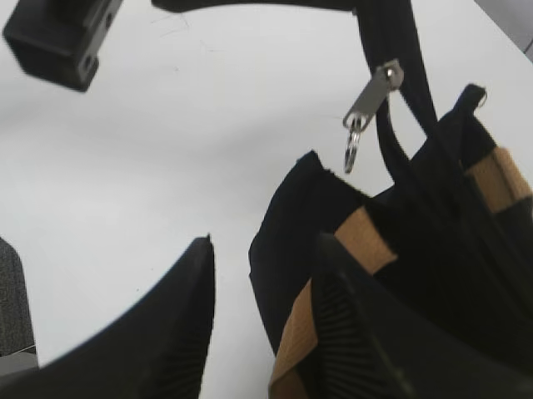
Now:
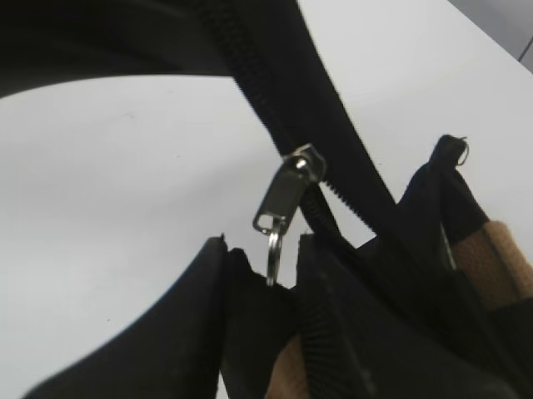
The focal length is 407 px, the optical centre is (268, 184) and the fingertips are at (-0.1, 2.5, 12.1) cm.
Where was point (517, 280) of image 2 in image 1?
[514, 188]
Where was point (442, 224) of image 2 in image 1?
[460, 158]
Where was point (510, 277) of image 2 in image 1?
[509, 186]
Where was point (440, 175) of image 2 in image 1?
[464, 112]
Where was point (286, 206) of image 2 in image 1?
[372, 107]
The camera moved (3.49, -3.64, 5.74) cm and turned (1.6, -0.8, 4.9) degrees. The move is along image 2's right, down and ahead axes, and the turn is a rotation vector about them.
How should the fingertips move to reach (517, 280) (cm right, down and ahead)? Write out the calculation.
Same point in image 1: (514, 188)
Lens distortion: small
With the camera's turn undone = (514, 188) rotated by (-1.6, 0.8, -4.9) degrees = (522, 178)
Parallax in y = 178 - 280 = -102 px
Pixels from centre = 178 - 184 = -6 px
Depth = (focal length × move down - pixels from centre × move ahead) / parallax = (407 × (-3.64) - (-6) × 5.74) / (-102) = (-1481.48 - (-34.44)) / (-102) = -1447.04 / (-102) = 14.2 cm
Right of the camera = (x - centre x) × depth / focal length = (517 - 268) × 14.2 / 407 = 8.7 cm
Down from the camera = (y - centre y) × depth / focal length = (280 - 184) × 14.2 / 407 = 3.3 cm
From the fingertips = (right, down, depth) - fingertips = (8.7, 3.3, 14.2) - (-0.1, 2.5, 12.1) = (8.8, 0.8, 2.1) cm
Between the fingers? no
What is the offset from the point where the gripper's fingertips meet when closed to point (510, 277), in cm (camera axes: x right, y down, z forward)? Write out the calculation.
Same point in image 1: (509, 186)
Lens distortion: small
With the camera's turn undone = (509, 186) rotated by (-1.6, 0.8, -4.9) degrees = (516, 176)
Parallax in y = 176 - 277 = -101 px
Pixels from centre = 176 - 184 = -8 px
Depth = (focal length × move down - pixels from centre × move ahead) / parallax = (407 × (-3.64) - (-8) × 5.74) / (-101) = (-1481.48 - (-45.92)) / (-101) = -1435.56 / (-101) = 14.2 cm
Right of the camera = (x - centre x) × depth / focal length = (510 - 268) × 14.2 / 407 = 8.4 cm
Down from the camera = (y - centre y) × depth / focal length = (277 - 184) × 14.2 / 407 = 3.2 cm
From the fingertips = (right, down, depth) - fingertips = (8.4, 3.2, 14.2) - (-0.1, 2.5, 12.1) = (8.5, 0.7, 2.1) cm
Between the fingers? no
